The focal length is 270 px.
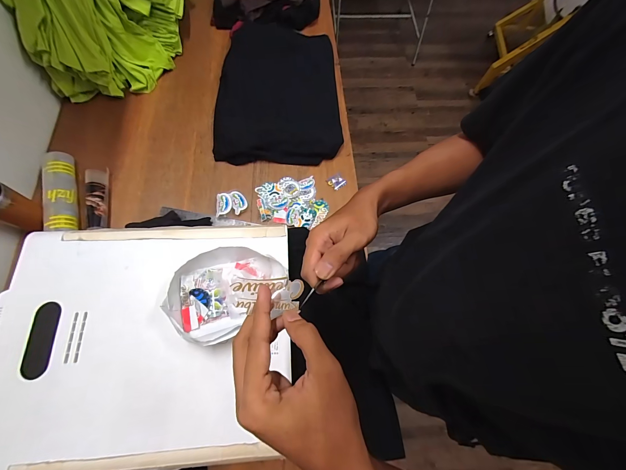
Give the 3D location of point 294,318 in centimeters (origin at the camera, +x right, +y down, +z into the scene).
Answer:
(-1.6, 7.3, 23.8)

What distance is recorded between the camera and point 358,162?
176.3 centimetres

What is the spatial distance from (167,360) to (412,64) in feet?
8.326

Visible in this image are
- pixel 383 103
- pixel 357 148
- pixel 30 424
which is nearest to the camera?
pixel 30 424

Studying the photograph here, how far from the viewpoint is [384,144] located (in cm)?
185.0

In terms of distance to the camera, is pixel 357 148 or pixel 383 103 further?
pixel 383 103

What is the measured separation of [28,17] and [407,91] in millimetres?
2032

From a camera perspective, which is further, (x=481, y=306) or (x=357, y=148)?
(x=357, y=148)

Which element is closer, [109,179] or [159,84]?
[109,179]

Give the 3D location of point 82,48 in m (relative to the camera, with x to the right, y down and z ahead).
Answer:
(-0.621, -0.502, 0.737)

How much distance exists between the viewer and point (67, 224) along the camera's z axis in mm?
668

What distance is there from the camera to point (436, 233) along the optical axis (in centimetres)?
37.6

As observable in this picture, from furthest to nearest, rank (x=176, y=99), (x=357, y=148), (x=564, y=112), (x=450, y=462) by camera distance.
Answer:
(x=357, y=148) → (x=450, y=462) → (x=176, y=99) → (x=564, y=112)

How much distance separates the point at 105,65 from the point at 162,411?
0.898 m

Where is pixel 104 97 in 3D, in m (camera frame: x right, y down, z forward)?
(-0.649, -0.430, 0.851)

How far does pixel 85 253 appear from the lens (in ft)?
1.691

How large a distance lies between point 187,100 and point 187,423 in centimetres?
88.5

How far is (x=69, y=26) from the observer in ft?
2.321

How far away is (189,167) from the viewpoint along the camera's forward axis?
0.783 metres

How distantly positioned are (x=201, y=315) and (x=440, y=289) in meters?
0.384

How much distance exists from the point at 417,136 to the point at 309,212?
58.69 inches

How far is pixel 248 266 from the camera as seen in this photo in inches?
20.48

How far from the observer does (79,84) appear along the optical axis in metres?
0.823
